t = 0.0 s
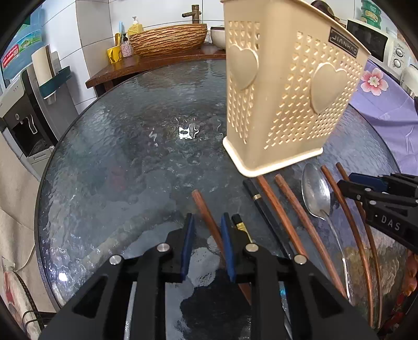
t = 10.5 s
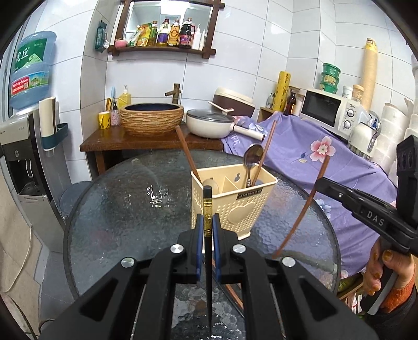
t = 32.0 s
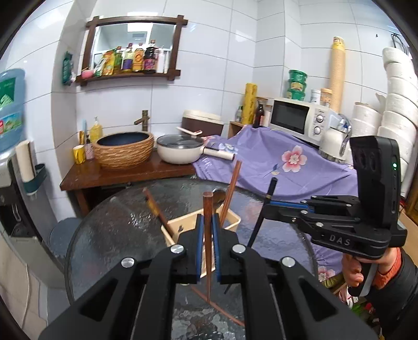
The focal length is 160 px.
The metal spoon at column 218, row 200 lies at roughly 33.0 cm from the camera.
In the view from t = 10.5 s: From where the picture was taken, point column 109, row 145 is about 69.3 cm away.
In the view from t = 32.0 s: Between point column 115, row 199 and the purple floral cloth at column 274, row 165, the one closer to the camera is point column 115, row 199.
